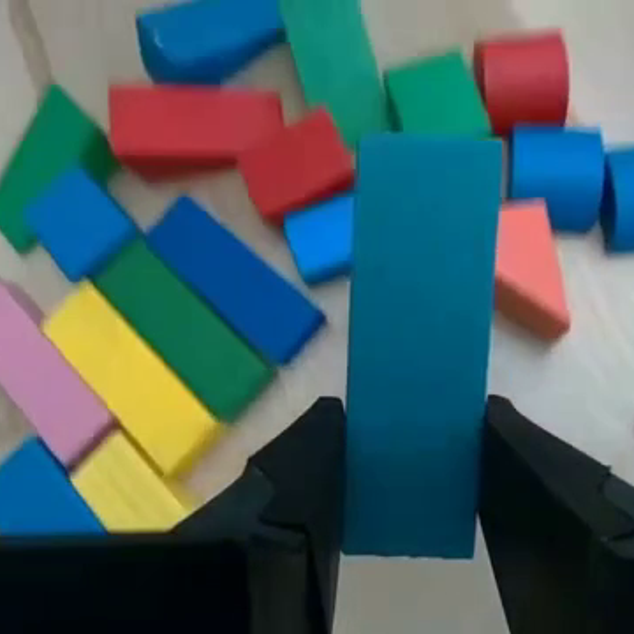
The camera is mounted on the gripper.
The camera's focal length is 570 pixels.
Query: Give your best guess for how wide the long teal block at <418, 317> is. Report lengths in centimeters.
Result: roughly 2.4 centimeters
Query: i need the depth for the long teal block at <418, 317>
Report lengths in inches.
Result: roughly 3.8 inches
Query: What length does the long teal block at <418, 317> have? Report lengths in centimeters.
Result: roughly 7.3 centimeters
